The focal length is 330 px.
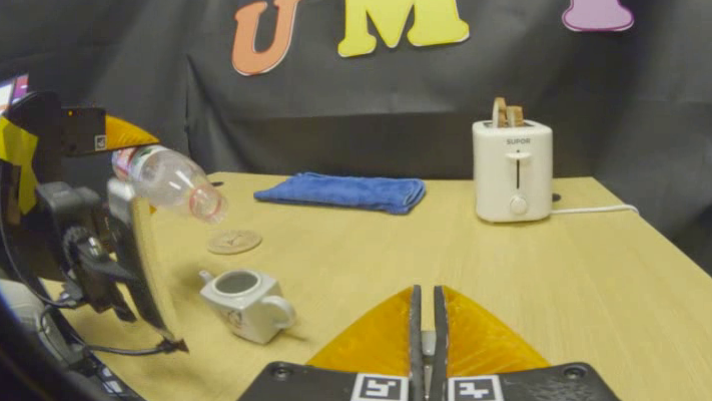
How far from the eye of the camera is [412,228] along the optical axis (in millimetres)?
488

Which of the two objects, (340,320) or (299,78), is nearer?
(340,320)

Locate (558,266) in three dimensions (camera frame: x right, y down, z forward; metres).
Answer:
(0.219, 0.094, 0.301)

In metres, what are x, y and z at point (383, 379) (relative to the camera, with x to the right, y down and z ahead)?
(0.004, 0.058, 0.077)

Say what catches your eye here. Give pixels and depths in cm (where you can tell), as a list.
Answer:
- wooden table [591,283]: 25.1 cm
- white teapot [244,303]: 23.1 cm
- bottle [174,179]
- folded blue cloth [341,192]: 62.9 cm
- white toaster [511,168]: 40.3 cm

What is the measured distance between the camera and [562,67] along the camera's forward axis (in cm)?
45.6

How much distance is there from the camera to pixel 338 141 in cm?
80.1

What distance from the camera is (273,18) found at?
0.81 metres

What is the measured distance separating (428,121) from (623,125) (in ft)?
1.38

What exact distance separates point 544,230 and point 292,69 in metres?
0.77

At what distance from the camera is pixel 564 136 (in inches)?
20.72

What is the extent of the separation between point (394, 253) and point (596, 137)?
1.562 ft

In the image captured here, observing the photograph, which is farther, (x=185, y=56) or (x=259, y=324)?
(x=185, y=56)

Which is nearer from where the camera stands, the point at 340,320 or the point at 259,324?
the point at 259,324

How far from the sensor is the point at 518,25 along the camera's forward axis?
466mm

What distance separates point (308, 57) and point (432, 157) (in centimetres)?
45.5

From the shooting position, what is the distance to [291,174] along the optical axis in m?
0.92

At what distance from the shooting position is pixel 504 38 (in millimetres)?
496
